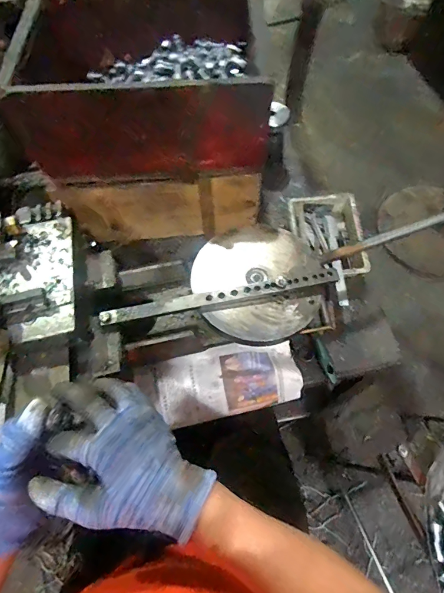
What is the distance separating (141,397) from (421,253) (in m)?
1.323

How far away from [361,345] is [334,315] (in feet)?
0.229

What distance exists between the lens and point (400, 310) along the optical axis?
1.337 metres

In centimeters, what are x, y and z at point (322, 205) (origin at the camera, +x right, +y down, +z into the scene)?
(19.9, -18.0, 72.8)

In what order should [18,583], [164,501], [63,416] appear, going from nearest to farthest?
[164,501]
[63,416]
[18,583]

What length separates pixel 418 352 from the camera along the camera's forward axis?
1.307 meters

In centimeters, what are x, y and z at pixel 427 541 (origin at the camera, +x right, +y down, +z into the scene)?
(30.2, 36.0, 54.1)

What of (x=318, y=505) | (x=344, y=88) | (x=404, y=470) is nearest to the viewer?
(x=404, y=470)

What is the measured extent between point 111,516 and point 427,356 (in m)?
1.301

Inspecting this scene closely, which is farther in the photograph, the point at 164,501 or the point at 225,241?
the point at 225,241

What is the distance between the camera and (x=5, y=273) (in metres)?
0.493

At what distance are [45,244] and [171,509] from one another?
1.267 feet

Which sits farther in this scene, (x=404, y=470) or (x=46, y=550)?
(x=404, y=470)

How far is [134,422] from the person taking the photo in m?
0.297

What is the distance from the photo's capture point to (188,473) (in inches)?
12.25

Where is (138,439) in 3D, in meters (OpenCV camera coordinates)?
(-0.066, 0.113, 0.292)

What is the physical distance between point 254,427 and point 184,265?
11.65 inches

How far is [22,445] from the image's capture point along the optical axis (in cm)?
30.3

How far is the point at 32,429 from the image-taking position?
0.304m

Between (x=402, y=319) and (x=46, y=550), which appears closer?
(x=46, y=550)

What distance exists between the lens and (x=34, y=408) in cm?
30.8

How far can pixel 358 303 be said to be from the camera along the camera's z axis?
2.172 ft

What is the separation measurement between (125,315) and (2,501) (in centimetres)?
25.3
